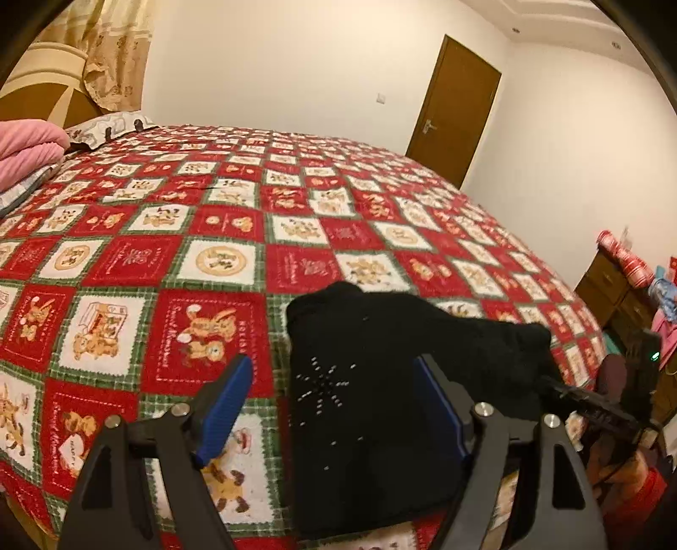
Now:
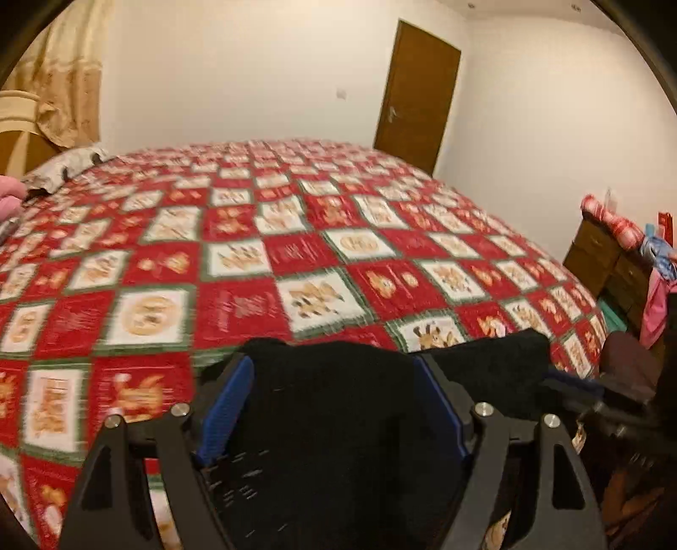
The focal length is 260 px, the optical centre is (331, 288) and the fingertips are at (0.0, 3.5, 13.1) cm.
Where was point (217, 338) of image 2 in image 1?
[286, 287]
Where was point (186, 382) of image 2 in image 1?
[261, 318]
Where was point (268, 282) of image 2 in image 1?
[327, 252]
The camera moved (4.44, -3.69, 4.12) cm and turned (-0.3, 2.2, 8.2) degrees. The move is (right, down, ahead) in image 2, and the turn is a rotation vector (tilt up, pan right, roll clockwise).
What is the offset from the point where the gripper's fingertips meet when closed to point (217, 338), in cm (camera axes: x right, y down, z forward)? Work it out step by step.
Same point in image 1: (286, 287)
Lens distortion: too large to triangulate
Depth by eye ≈ 19.7 cm
Right of the camera ≈ -9.4 cm
Down from the camera ≈ 4.1 cm
From the fingertips = (right, down, depth) - fingertips = (-9.4, 4.1, 19.7) - (0.0, 3.5, 13.1) = (-9.4, 0.6, 6.6) cm
Between the fingers? no
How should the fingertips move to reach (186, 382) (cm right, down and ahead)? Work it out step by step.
Same point in image 1: (261, 318)
Lens distortion: too large to triangulate
Depth by eye ≈ 15.9 cm
Right of the camera ≈ -10.5 cm
Down from the camera ≈ 6.8 cm
From the fingertips = (right, down, depth) - fingertips = (-10.5, 6.8, 15.9) - (0.0, 3.5, 13.1) = (-10.5, 3.3, 2.8) cm
Between the fingers? no
